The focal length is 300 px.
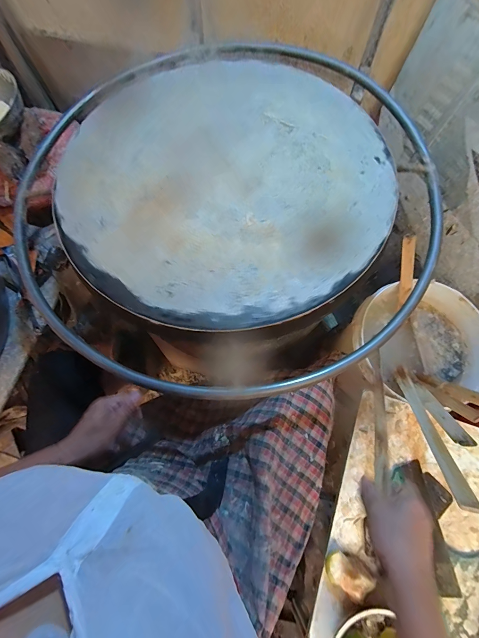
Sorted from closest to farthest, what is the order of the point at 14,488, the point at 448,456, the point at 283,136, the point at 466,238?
the point at 14,488, the point at 448,456, the point at 283,136, the point at 466,238

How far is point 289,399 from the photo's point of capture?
53.5 centimetres

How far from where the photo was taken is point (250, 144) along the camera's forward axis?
58.7 centimetres

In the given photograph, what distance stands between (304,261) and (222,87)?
1.517 feet

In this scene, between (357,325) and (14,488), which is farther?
(357,325)

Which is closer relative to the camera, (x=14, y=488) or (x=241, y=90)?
(x=14, y=488)

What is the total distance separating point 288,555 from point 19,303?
772 mm

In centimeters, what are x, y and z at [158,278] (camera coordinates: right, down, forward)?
(-13.3, -6.8, 49.1)

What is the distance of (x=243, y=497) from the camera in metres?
0.469

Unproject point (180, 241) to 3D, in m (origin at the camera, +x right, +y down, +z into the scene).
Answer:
(-0.101, -0.134, 0.510)

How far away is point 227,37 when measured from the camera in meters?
0.739

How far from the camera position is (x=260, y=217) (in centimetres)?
52.3

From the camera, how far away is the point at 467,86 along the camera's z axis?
61.9 cm

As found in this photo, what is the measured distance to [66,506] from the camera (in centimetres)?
24.6

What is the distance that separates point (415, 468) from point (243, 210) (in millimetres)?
578

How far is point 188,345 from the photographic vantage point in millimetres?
1189

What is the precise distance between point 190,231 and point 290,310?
0.220 metres

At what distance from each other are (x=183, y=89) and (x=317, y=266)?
0.501 metres

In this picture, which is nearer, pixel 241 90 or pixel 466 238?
pixel 241 90

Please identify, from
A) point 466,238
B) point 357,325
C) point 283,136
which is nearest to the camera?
point 283,136

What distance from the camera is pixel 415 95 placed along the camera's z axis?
0.724 m

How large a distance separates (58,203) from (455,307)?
0.917m

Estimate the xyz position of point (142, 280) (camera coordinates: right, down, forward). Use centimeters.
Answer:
(-16.0, -6.4, 49.1)
